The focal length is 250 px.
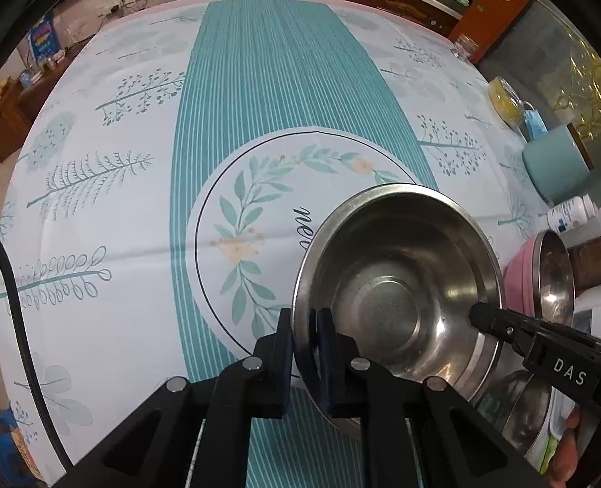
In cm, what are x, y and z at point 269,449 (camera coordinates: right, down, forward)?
(-2.1, 13.6, 12.1)

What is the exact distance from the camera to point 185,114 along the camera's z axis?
179 millimetres

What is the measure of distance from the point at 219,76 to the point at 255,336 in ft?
0.794

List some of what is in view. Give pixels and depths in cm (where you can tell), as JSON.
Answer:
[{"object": "patterned tablecloth", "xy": [142, 222], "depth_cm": 14.8}, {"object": "plastic box", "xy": [555, 431]}, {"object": "steel bowl", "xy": [399, 279], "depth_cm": 16.5}]

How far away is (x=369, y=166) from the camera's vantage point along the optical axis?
19.5cm

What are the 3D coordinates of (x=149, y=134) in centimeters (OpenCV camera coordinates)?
(-12.9, -9.6, 16.8)

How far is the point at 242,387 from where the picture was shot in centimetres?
6.4

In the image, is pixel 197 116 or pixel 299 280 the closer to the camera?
pixel 299 280

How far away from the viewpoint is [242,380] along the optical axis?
0.218ft

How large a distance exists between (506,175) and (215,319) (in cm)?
39.0

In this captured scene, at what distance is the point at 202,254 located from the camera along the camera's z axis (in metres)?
0.151

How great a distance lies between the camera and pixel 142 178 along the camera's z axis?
0.157 meters

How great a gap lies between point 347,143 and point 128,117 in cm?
20.8

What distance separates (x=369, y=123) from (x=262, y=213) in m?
0.140

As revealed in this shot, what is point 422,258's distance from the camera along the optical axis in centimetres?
16.1

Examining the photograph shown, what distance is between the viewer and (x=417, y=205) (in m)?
0.140

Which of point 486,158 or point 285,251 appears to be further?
point 486,158

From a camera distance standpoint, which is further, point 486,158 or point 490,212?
point 486,158
